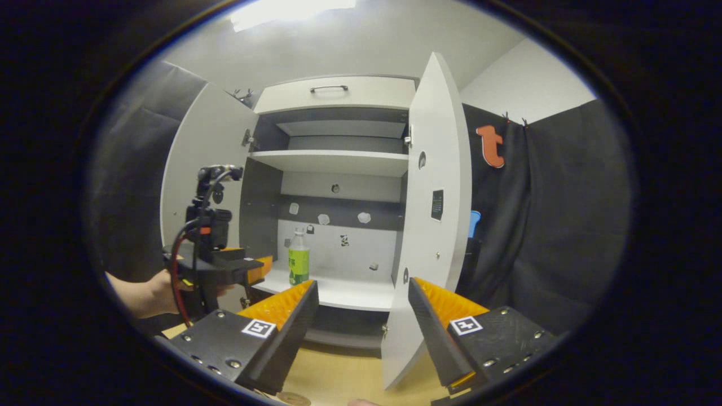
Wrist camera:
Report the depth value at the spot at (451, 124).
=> approx. 0.182 meters
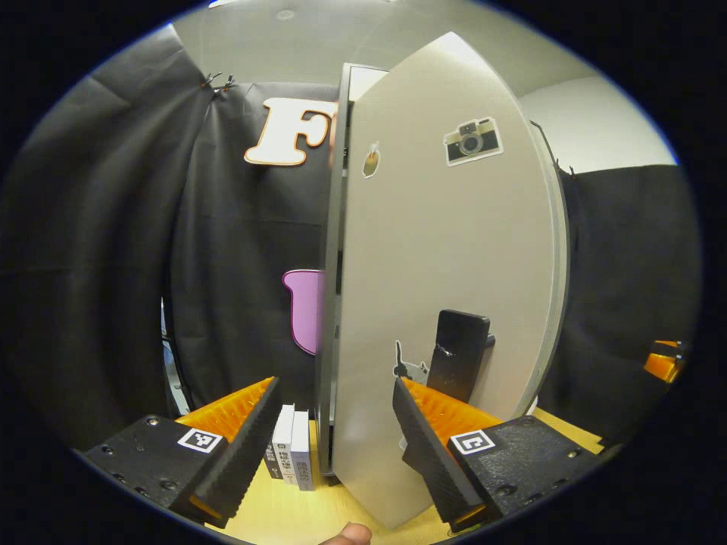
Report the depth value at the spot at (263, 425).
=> approx. 0.089 meters
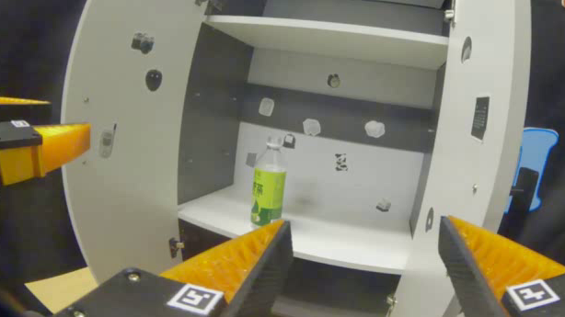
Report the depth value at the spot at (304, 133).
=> approx. 0.799 meters
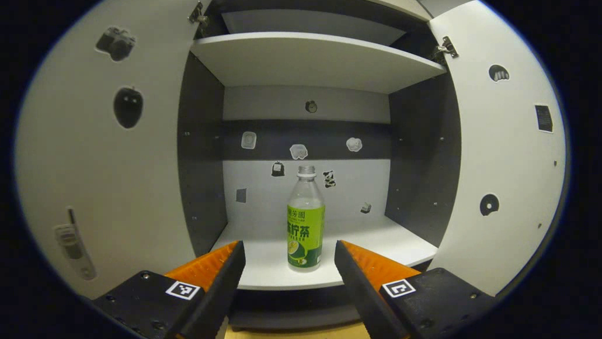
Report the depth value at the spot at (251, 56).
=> approx. 0.268 meters
